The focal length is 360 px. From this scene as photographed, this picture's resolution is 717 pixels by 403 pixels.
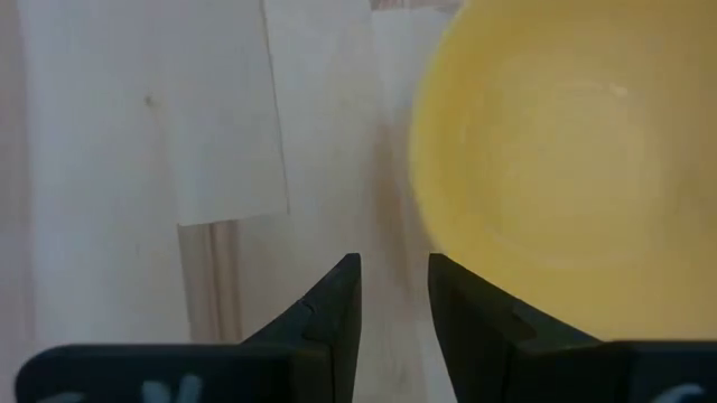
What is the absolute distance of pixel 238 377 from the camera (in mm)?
37

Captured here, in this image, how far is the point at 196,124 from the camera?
144 millimetres

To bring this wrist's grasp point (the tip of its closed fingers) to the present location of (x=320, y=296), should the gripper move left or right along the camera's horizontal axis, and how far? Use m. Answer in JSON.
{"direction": "left", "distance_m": 0.019}

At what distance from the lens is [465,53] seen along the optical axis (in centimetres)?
12.2

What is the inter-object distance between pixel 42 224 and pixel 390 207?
0.13 m

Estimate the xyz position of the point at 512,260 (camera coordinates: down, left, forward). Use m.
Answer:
(0.022, -0.061, 0.145)

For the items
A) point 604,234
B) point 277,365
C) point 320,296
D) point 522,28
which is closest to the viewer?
point 277,365

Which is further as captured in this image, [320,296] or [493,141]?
[493,141]

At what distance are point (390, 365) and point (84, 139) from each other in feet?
0.49

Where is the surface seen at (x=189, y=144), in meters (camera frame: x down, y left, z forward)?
(-0.023, 0.067, 0.143)

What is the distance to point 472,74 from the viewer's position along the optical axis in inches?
5.15

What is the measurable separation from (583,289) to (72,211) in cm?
20.1

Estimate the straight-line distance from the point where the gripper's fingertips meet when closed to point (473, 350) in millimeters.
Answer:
40

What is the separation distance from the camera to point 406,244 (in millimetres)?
148

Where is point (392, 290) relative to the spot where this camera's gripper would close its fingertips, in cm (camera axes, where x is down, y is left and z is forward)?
(1.6, -0.2, 3.7)

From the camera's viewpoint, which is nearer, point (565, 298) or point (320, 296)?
point (320, 296)

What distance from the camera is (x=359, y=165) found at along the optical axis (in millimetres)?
148

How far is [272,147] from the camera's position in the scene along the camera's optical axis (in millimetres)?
146

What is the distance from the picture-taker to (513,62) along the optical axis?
0.448 ft

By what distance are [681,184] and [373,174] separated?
0.13 metres

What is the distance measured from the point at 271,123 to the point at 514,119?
98mm

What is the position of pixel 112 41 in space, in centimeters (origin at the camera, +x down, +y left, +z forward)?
(-6.5, 9.9, 14.4)

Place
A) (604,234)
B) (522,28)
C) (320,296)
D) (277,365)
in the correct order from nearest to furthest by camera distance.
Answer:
(277,365)
(320,296)
(522,28)
(604,234)

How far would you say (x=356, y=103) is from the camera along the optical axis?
0.15 m

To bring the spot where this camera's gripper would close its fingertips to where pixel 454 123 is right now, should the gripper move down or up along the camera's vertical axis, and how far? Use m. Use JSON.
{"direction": "up", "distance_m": 0.049}

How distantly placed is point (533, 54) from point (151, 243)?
163 millimetres
